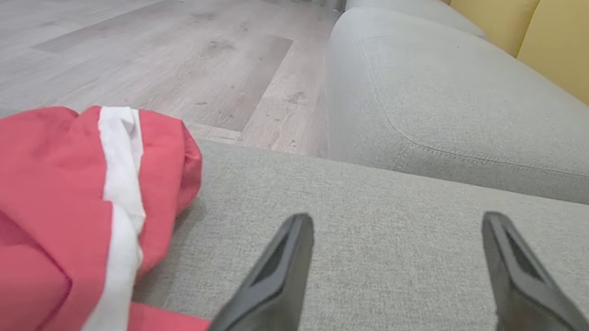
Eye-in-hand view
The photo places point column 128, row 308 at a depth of 16 centimeters.
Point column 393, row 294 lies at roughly 22 centimeters from the camera.
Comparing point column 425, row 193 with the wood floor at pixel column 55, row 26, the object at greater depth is the wood floor at pixel column 55, row 26.
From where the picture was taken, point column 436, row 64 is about 80 centimeters away.
